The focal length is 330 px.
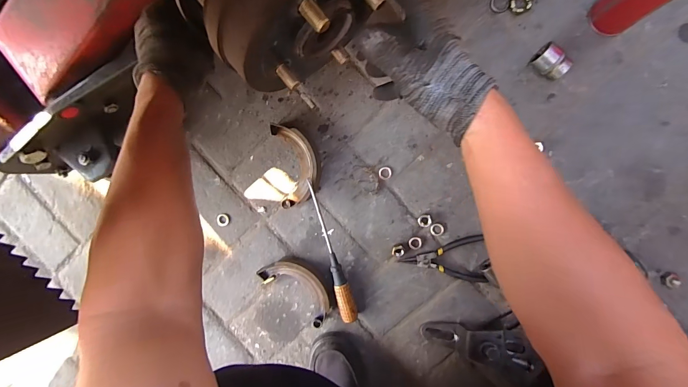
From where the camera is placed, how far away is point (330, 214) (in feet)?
1.89

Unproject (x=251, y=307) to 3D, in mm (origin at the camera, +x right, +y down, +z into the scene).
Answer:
(-169, 209, 605)

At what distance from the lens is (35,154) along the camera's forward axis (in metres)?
0.48

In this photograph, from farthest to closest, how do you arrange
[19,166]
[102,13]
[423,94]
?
[19,166], [102,13], [423,94]

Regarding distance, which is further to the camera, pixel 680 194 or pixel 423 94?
pixel 680 194

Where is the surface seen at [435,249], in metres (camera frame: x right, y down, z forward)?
(0.153, 0.093, 0.554)

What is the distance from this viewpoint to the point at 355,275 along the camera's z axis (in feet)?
1.90

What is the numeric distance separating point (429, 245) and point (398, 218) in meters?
0.07

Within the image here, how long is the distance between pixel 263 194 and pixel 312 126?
0.15m

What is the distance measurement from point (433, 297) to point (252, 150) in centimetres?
40.2

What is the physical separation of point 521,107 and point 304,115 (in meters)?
0.34

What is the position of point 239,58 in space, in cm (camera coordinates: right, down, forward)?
(-8.3, -10.7, 26.3)

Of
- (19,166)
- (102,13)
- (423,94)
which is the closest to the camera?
(423,94)

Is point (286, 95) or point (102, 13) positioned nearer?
point (102, 13)

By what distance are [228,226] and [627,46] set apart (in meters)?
0.70

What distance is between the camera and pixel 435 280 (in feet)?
1.84

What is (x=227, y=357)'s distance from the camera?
61.3 cm

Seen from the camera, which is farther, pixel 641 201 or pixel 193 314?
pixel 641 201

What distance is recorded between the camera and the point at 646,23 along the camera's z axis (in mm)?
484

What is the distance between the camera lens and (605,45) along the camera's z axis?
19.45 inches

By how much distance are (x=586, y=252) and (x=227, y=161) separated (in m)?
0.52

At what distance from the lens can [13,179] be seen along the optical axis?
623mm

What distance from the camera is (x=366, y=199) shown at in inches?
21.99
